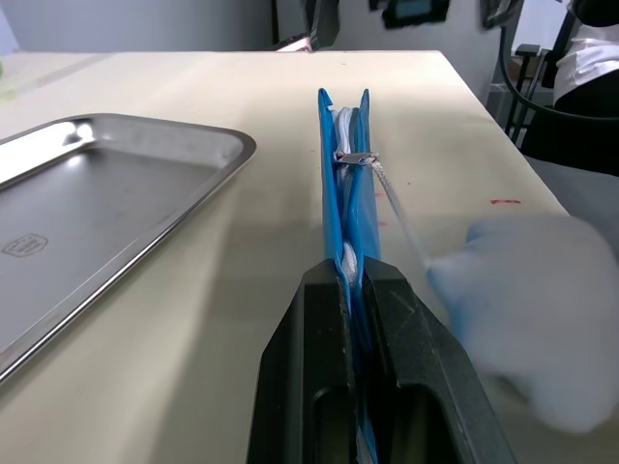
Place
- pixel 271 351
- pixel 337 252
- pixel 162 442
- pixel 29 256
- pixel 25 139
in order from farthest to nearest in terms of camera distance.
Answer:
pixel 25 139
pixel 29 256
pixel 162 442
pixel 337 252
pixel 271 351

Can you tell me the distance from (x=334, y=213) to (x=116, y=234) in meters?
0.19

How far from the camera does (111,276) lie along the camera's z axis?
18.3 cm

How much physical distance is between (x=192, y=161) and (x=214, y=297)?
6.56 inches

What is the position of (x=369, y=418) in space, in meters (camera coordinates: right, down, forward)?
(0.011, 0.035, 0.069)

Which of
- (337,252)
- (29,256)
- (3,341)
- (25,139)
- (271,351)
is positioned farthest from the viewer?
(25,139)

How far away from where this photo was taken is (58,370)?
0.530 ft

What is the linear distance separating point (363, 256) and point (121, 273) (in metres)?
0.14

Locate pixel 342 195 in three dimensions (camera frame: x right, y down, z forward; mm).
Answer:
(10, -10, 111)

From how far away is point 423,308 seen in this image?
7.1 cm

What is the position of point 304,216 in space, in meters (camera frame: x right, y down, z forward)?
(-0.004, -0.009, 0.248)

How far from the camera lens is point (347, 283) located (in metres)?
0.08

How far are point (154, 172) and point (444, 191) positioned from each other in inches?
9.01

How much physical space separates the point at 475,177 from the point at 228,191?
18.6cm

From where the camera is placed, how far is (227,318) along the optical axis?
0.593 ft

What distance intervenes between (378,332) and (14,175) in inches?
14.06

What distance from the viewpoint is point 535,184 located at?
27.8 cm

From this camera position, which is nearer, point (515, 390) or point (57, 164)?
point (515, 390)

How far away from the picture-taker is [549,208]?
0.824 ft

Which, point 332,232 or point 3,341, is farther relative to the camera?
point 3,341

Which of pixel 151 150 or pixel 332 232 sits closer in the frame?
pixel 332 232

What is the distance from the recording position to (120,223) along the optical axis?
0.827 ft

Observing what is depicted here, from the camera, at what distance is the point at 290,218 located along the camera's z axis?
24.7 cm
